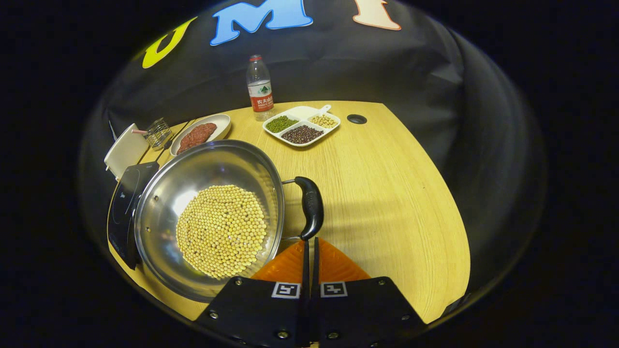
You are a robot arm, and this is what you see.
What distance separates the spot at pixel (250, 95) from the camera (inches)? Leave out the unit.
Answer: 13.1
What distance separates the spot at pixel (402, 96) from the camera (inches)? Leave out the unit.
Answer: 16.0
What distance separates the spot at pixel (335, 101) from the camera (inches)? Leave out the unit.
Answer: 17.9
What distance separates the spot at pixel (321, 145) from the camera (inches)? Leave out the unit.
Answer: 12.4
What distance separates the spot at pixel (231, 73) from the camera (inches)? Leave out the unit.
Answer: 14.0
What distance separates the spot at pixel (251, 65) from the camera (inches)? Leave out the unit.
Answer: 10.4
